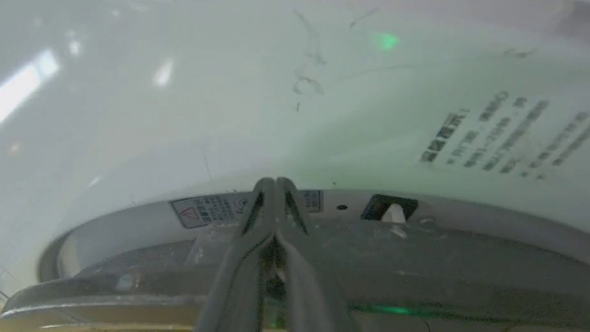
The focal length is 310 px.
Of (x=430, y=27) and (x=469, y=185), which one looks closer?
(x=430, y=27)

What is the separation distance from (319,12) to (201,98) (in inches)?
1.52

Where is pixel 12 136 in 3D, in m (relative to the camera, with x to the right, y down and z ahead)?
(-0.103, -0.011, 0.104)

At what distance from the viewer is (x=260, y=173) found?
11.2 cm

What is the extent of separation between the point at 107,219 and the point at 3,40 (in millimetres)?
89

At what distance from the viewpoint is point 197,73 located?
0.081m

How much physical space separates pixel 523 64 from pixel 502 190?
0.051 meters

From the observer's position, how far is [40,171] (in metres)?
0.117

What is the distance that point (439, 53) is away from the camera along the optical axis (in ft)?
0.252

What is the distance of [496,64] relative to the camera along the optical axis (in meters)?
0.079

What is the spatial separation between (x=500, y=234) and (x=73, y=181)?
6.78 inches

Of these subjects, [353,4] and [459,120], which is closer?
[353,4]

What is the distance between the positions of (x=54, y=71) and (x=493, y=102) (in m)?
0.123

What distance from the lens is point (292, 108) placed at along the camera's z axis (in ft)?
0.292

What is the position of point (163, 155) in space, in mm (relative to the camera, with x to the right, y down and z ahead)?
(-46, -4, 107)

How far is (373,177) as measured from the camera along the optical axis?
11.2cm

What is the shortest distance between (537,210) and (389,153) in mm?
65

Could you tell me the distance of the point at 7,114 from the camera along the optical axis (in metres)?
0.096

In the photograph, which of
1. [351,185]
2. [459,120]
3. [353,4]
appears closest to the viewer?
[353,4]

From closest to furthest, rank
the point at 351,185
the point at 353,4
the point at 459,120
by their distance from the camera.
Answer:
the point at 353,4, the point at 459,120, the point at 351,185

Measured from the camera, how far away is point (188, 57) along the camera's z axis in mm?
78

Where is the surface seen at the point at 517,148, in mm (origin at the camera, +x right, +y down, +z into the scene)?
(68, -5, 99)
